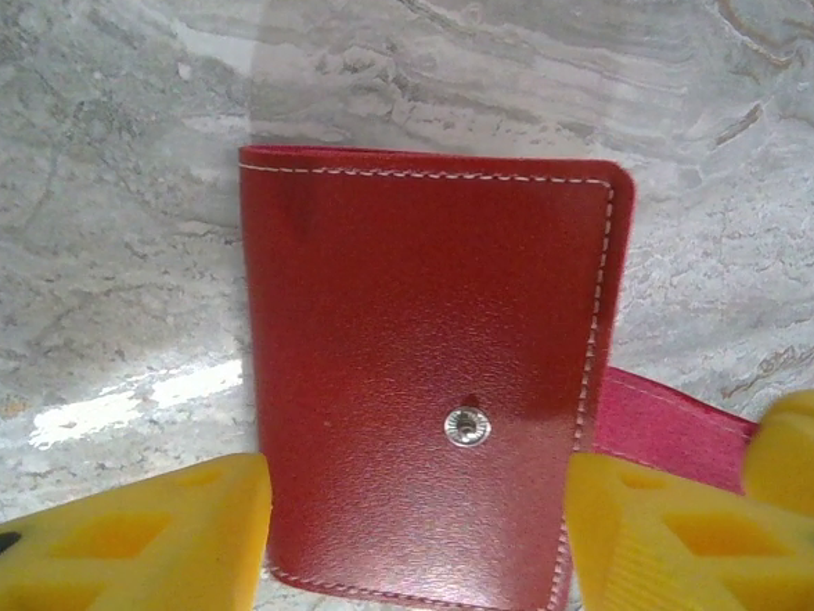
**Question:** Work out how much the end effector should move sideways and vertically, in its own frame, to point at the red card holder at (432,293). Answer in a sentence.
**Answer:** To center the red card holder at (432,293) on the tool axis, the gripper moves 3 mm to the right and 25 mm up.

